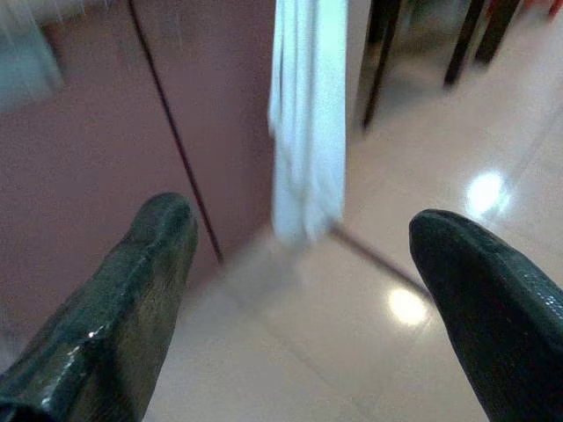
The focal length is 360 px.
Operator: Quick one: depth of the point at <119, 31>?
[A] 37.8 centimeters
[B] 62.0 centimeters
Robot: [A] 37.8 centimeters
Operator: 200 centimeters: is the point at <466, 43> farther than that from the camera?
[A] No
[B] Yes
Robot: [A] No
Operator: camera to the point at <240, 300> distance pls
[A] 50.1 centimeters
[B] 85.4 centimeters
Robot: [B] 85.4 centimeters
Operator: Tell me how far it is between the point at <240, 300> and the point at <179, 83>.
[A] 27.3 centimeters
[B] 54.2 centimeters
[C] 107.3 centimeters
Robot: [B] 54.2 centimeters
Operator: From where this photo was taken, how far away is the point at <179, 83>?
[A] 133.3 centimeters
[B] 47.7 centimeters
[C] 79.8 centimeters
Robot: [B] 47.7 centimeters
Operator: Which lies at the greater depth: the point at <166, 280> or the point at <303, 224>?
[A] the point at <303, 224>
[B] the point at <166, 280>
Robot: [A] the point at <303, 224>
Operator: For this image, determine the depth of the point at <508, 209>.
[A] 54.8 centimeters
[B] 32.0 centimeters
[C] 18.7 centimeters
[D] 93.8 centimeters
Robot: [D] 93.8 centimeters
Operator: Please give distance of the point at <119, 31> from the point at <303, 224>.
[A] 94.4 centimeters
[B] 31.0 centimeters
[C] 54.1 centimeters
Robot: [C] 54.1 centimeters
